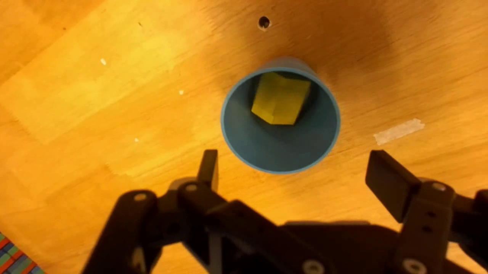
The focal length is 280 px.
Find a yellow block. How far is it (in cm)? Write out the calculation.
Pixel: (282, 93)
Edges: (273, 124), (287, 77)
Span in pixels = √((287 − 273)² + (124 − 77)²) = 49 px
Actual span ≈ 4.0 cm
Depth = focal length × actual span / span in pixels = 280 × 4.0 / 49 = 22.9 cm
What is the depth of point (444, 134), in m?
0.256
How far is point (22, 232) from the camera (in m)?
0.468
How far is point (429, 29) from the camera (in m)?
0.224
